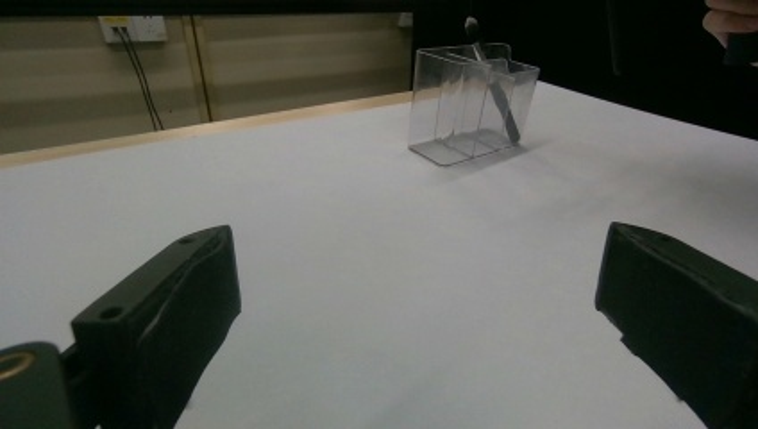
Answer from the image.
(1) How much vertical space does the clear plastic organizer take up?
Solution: 0.099 metres
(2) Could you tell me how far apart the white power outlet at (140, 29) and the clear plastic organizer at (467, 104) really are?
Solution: 1.258 metres
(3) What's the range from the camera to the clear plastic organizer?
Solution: 0.359 metres
